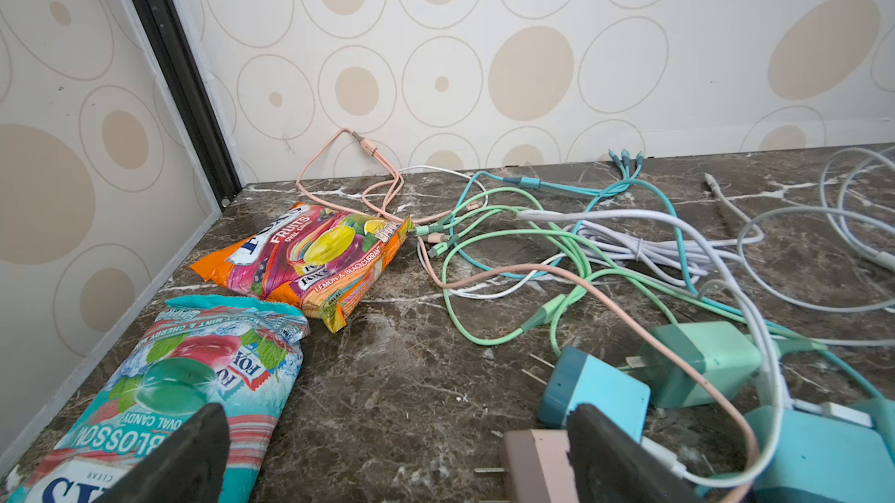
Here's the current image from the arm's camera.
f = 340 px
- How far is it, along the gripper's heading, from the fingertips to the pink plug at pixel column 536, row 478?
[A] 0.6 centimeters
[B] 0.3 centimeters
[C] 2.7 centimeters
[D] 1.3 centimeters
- C
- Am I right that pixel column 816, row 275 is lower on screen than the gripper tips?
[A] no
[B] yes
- A
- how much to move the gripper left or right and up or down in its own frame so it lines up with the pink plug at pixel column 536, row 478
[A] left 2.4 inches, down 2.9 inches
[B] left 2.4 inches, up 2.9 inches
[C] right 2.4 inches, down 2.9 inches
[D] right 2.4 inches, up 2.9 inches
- C
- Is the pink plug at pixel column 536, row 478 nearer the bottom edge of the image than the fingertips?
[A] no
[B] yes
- B
